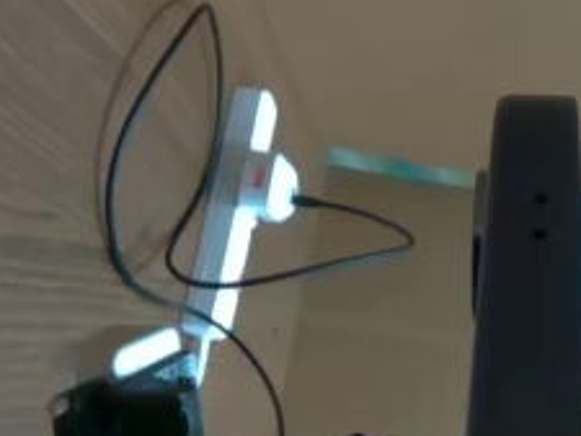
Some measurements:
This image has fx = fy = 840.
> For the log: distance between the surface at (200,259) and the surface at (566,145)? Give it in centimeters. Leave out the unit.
59.2
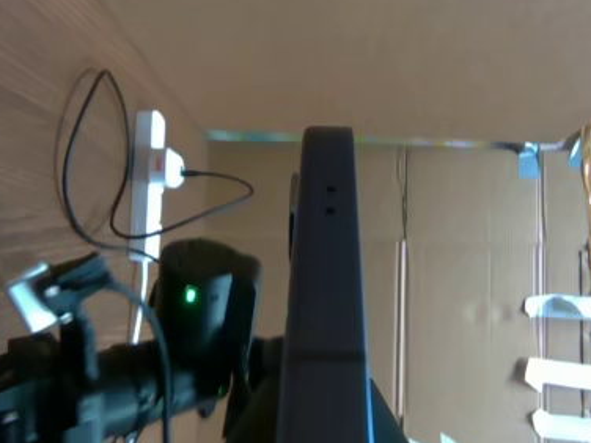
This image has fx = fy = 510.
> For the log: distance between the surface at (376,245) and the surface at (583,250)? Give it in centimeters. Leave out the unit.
46.5
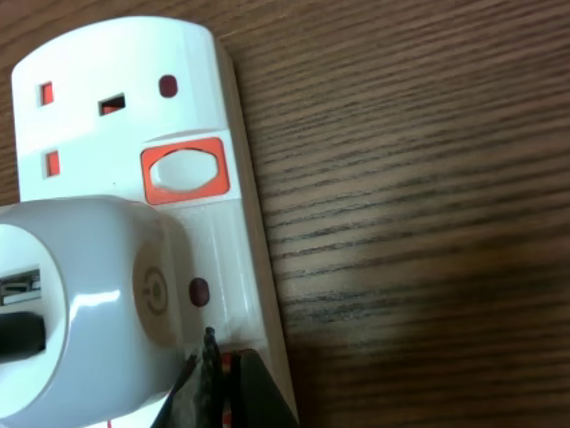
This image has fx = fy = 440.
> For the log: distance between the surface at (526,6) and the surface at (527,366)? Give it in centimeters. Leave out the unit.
9.2
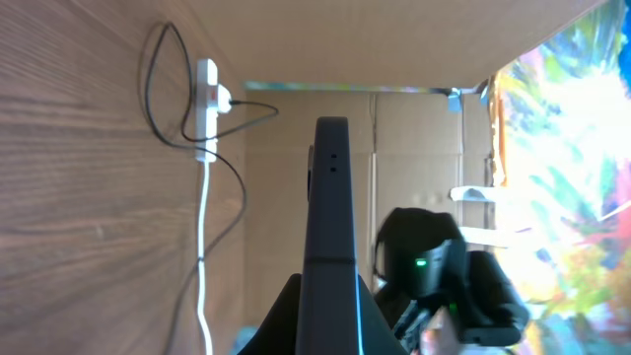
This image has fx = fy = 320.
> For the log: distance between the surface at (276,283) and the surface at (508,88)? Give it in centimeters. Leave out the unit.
105.7
